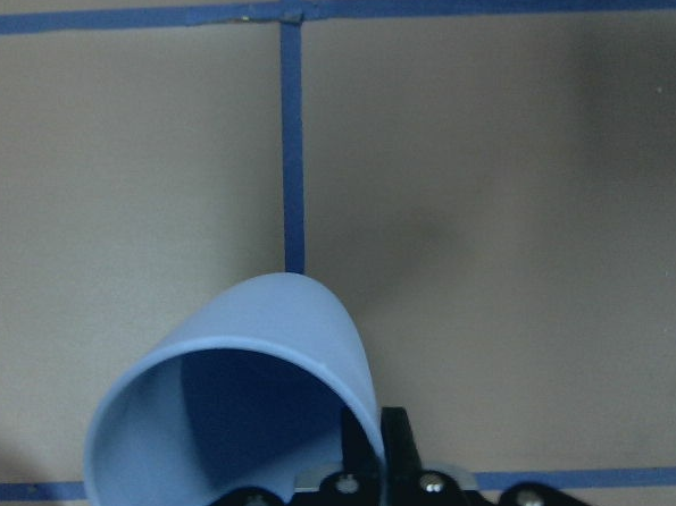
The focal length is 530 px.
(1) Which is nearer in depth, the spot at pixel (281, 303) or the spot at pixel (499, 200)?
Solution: the spot at pixel (281, 303)
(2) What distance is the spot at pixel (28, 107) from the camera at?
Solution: about 255 millimetres
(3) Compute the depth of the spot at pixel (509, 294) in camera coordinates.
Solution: about 259 millimetres
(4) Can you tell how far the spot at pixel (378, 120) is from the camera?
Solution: about 253 millimetres
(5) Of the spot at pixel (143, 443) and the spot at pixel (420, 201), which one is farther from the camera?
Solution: the spot at pixel (420, 201)
